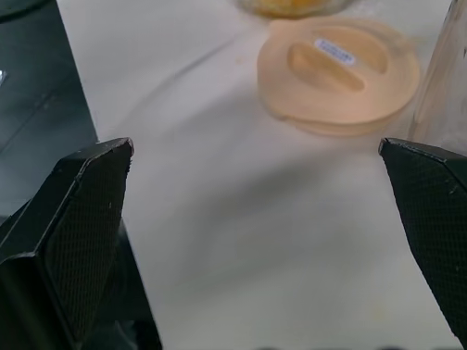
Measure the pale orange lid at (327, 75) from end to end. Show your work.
Real size ≈ 13.1 cm
Endpoints: (258, 75), (419, 75)
Size in pixels = 419 - 258 = 161 px
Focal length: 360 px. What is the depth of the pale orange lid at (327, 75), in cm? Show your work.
Distance = focal length * real size / size in pixels = 360 * 13.1 / 161 = 29.3 cm
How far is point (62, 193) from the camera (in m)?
0.07
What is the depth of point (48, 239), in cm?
5.7
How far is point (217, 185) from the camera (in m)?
0.26
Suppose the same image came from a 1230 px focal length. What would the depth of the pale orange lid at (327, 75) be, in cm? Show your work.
Distance = focal length * real size / size in pixels = 1230 * 13.1 / 161 = 100.1 cm
